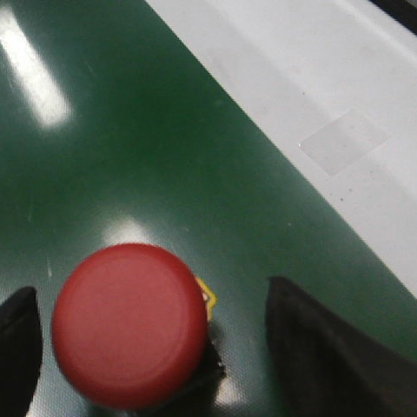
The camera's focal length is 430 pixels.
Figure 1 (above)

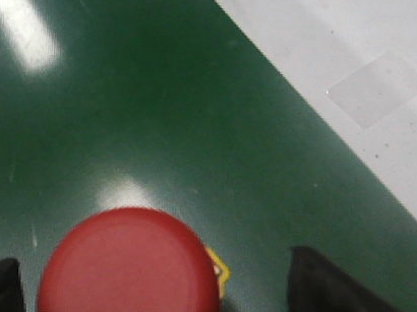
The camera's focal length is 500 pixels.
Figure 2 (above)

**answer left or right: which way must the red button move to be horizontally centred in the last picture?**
right

